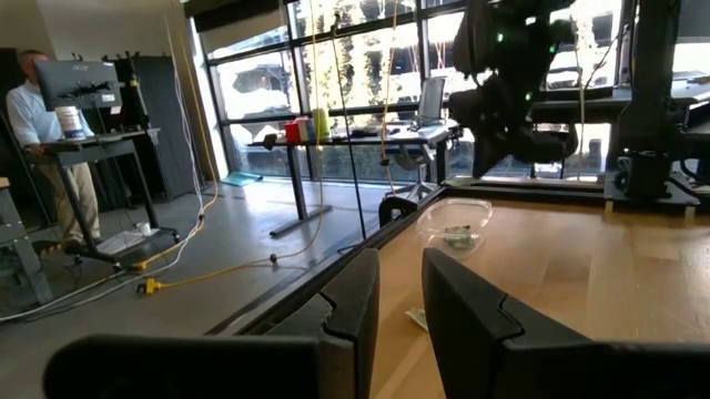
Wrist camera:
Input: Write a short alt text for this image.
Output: A gripper's view of a wooden work surface and a clear container in a bright robotics workspace.
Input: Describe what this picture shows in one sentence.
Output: A black gripper reaches over a wooden tabletop with a clear plastic container on it, while a man stands at a desk with a monitor in a room with large windows.
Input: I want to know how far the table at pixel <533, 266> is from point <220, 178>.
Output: 4.57 m
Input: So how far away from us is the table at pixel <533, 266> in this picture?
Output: 0.48 m
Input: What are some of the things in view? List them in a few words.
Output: Gripper, clear plastic container, wooden tabletop, robot arm, desks, monitor, cables, person, windows
